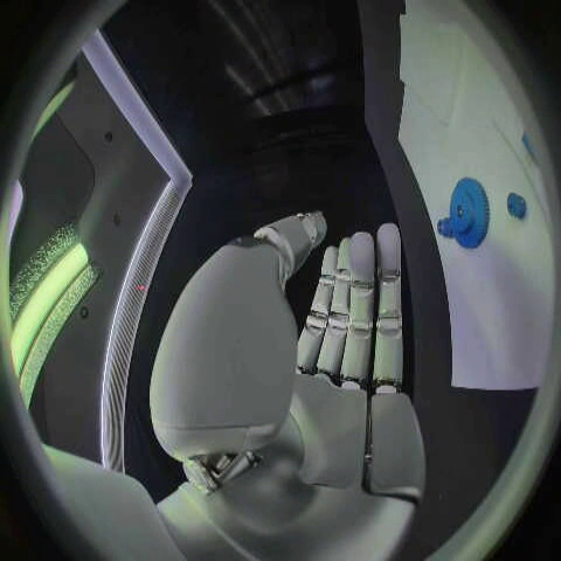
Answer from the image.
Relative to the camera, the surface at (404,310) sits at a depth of 30.5 cm.
